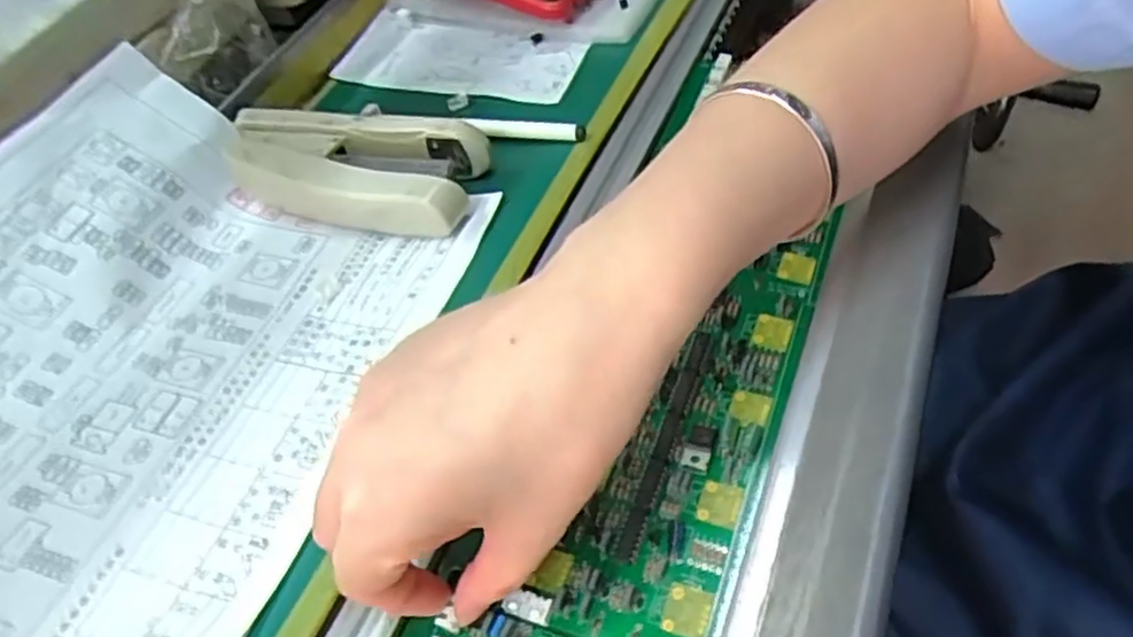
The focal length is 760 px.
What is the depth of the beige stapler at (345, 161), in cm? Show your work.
Opposite edges: (228, 156), (488, 171)
True span ≈ 11.9 cm
Apparent span = √((488 - 228)² + (171 - 156)²) = 260 px
Depth = focal length · true span / apparent span = 760 · 11.9 / 260 = 34.8 cm
